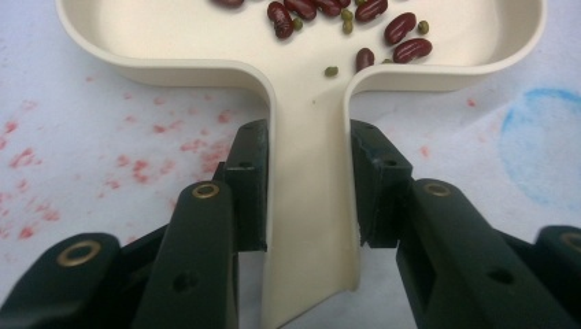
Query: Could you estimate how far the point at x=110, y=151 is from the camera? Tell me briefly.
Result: About 4.4 inches from the camera.
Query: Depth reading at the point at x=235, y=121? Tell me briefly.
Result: The point at x=235, y=121 sits about 4.5 inches away.
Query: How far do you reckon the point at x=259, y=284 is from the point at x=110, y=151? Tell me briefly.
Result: I'd say 2.9 inches.
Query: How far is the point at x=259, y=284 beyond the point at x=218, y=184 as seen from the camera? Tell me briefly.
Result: My estimate is 0.9 inches.
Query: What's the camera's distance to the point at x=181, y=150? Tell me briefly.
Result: Approximately 4.4 inches.
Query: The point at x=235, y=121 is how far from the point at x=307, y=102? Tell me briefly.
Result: Around 1.1 inches, point to point.
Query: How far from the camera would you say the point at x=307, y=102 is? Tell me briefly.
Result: Somewhere near 4.2 inches.
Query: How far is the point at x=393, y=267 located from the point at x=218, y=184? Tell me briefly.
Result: About 2.7 inches.
